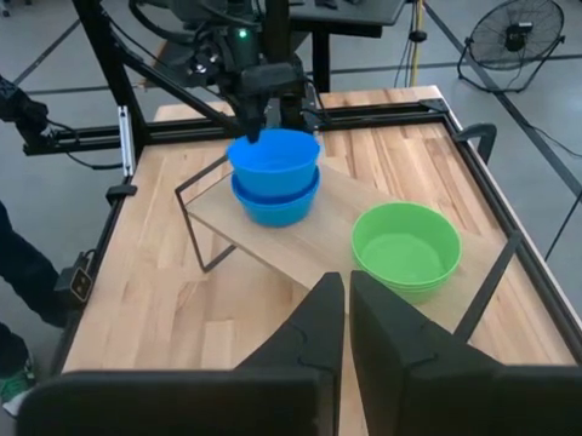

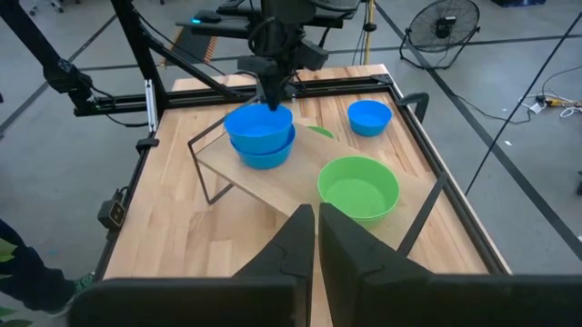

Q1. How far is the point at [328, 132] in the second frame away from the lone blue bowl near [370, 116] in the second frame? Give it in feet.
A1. 0.5

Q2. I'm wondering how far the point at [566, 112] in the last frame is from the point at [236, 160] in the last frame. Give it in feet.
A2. 9.0

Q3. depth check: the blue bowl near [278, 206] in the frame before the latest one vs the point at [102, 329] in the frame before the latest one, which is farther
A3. point at [102, 329] in the frame before the latest one

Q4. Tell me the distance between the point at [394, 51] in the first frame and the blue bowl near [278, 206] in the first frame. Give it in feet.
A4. 10.5

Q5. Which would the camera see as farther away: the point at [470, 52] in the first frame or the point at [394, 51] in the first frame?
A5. point at [394, 51] in the first frame

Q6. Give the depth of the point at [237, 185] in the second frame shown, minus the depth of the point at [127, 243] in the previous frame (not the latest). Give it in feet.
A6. -0.7

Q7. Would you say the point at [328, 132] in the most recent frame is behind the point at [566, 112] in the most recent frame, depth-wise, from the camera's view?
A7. nope

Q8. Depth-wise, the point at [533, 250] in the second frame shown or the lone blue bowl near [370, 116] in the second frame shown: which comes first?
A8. lone blue bowl near [370, 116] in the second frame shown

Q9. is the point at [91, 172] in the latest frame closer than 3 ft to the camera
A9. nope

